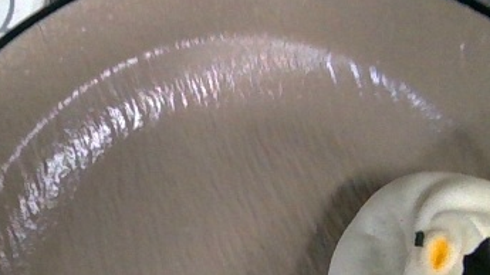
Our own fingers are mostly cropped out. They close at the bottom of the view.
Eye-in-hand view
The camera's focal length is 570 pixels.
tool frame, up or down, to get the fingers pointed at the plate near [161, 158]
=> It's down in the gripper's frame.
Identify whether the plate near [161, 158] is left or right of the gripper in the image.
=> From what I can see, left.
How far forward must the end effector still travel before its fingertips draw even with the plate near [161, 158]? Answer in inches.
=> It's 3.3 in.
